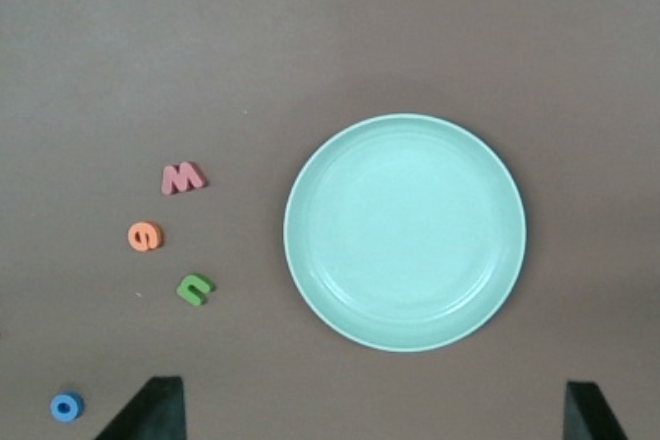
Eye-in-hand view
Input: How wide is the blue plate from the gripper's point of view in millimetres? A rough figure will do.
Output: 197
